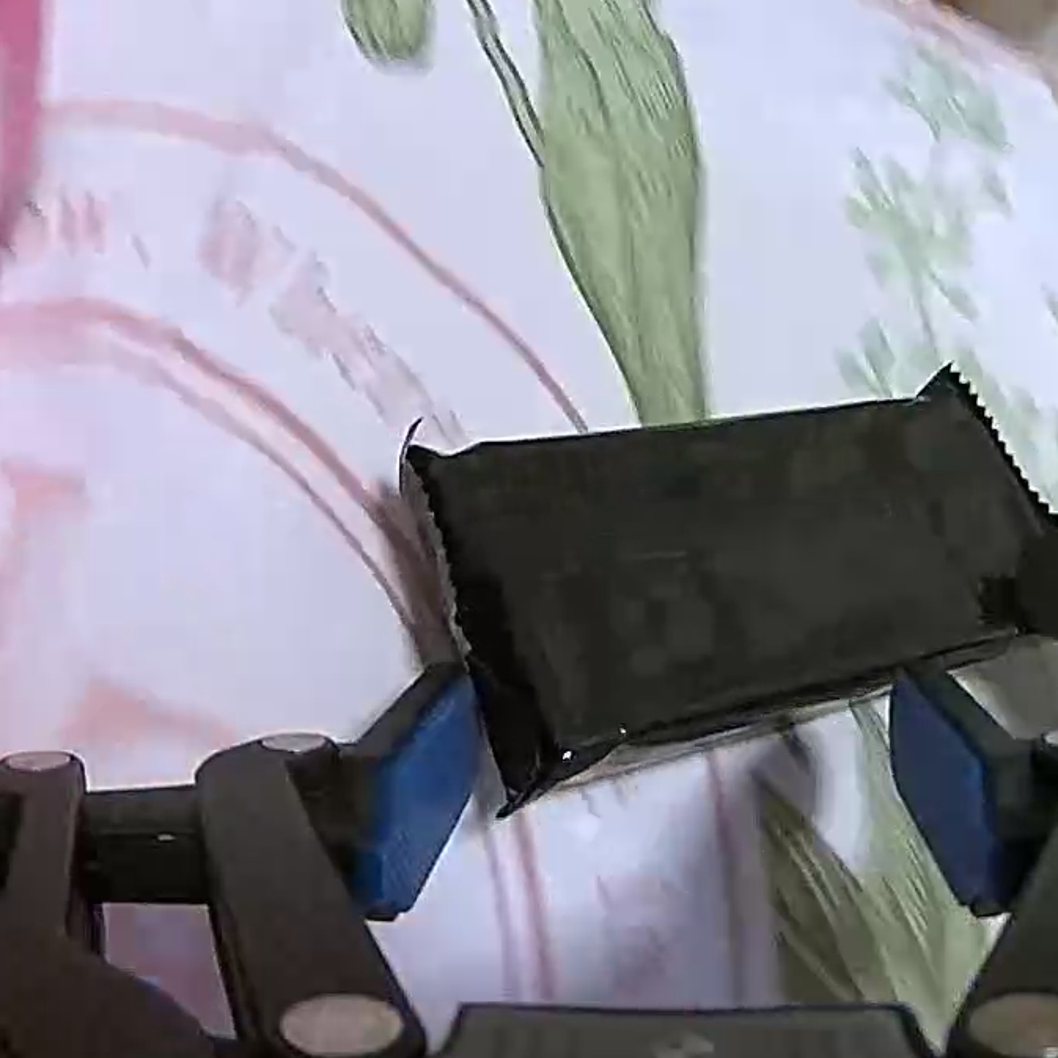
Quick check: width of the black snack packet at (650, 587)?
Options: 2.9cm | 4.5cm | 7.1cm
4.5cm
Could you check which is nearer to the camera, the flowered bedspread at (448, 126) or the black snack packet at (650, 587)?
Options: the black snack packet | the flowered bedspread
the black snack packet
